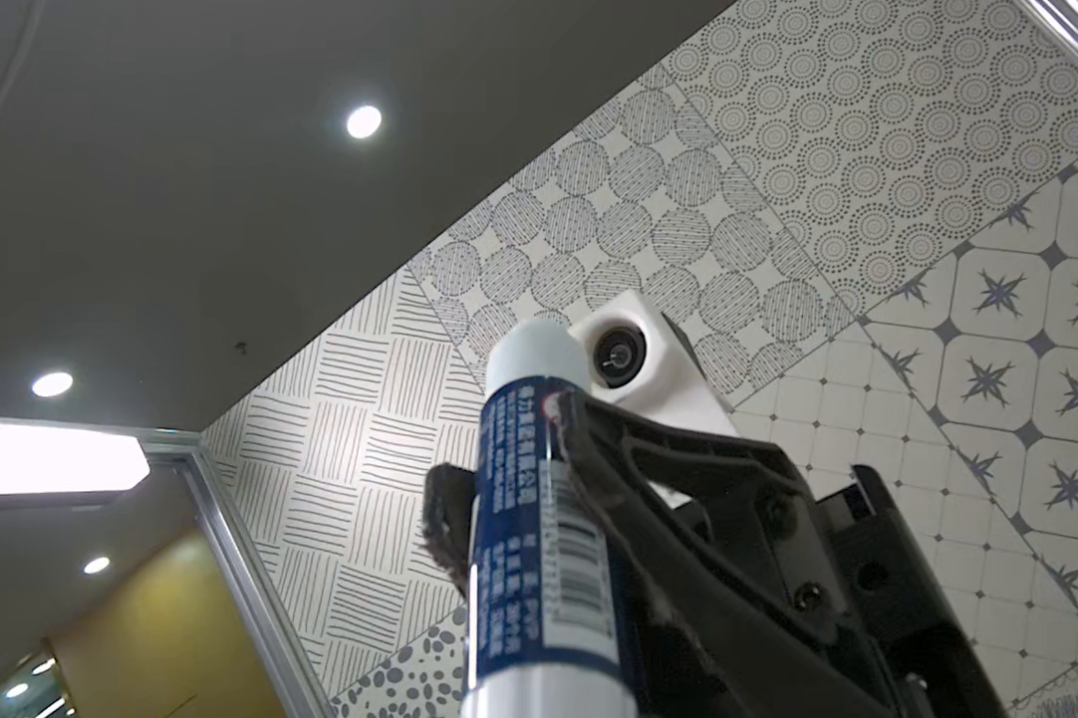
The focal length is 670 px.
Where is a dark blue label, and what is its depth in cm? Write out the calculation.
Location: (540, 554)
Opposite edges: (473, 533), (598, 527)
Apparent size = √((598 - 473)² + (533 - 527)²) = 125 px
Real size ≈ 2.0 cm
Depth = focal length · real size / apparent size = 670 · 2.0 / 125 = 10.7 cm
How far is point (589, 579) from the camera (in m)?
0.10
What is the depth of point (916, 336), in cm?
65.5
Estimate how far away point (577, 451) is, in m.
0.11
